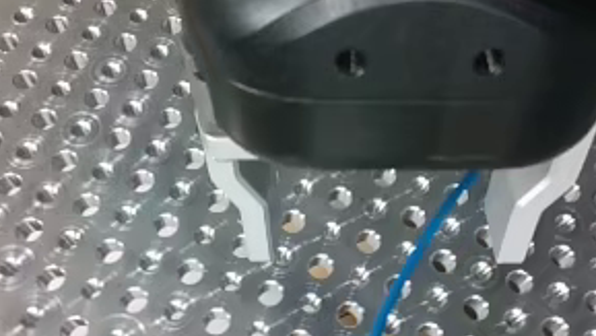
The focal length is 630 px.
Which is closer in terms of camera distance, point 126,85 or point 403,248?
point 403,248

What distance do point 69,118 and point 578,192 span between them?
19.6cm

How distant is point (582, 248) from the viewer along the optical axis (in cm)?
22.7

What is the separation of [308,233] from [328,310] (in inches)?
1.15

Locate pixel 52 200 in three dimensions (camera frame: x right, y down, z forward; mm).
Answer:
(-86, 12, 227)

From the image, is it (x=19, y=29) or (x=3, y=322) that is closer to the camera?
(x=3, y=322)

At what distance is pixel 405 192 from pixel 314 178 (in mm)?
35

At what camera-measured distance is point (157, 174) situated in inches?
9.20

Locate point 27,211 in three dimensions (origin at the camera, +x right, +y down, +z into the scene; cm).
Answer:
(-9.3, 1.5, 22.4)

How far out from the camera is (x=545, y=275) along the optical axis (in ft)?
0.725

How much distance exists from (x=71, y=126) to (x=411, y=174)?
12.9 cm

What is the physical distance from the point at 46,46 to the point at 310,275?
14.0 centimetres

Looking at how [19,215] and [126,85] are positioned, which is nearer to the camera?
[19,215]

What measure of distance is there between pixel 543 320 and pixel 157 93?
16.7 cm

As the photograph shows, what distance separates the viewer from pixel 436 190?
235mm

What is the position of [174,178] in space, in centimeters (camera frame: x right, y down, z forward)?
(-4.5, 0.4, 23.3)

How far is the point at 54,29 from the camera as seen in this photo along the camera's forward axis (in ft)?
0.862

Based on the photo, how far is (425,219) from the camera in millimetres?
230

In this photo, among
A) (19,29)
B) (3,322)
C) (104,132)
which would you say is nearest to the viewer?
(3,322)

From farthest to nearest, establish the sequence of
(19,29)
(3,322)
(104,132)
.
1. (19,29)
2. (104,132)
3. (3,322)

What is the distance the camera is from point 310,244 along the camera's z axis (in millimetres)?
223

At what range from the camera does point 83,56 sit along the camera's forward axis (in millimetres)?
258

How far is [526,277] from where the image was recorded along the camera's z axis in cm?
22.1
